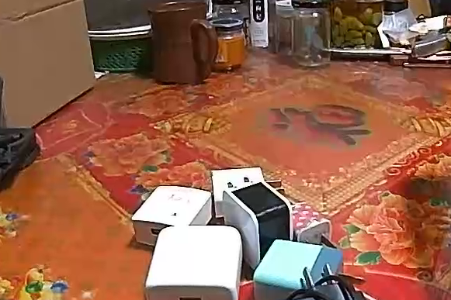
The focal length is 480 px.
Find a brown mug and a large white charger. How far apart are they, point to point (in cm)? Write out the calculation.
Brown mug: at (181, 43), depth ≈ 65.0 cm
Large white charger: at (194, 270), depth ≈ 27.3 cm
Offset across the image ≈ 25.0 cm
Depth offset = 65.0 − 27.3 = 37.7 cm
Distance = √(offset across the image² + depth offset²) = √(25.0² + 37.7²) = 45.2 cm
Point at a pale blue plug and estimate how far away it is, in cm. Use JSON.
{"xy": [297, 272], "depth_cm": 27.1}
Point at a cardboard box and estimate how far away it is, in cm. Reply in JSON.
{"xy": [10, 47], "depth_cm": 48.1}
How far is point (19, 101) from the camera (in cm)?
51.5
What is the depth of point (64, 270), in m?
0.320
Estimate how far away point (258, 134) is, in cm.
51.6
